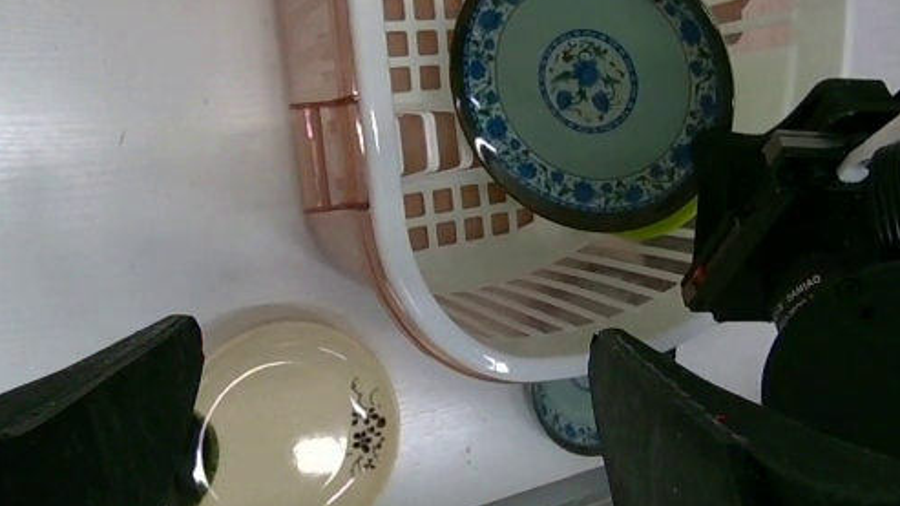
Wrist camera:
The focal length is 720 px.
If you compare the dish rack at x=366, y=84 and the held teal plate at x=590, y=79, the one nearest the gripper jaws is the dish rack.
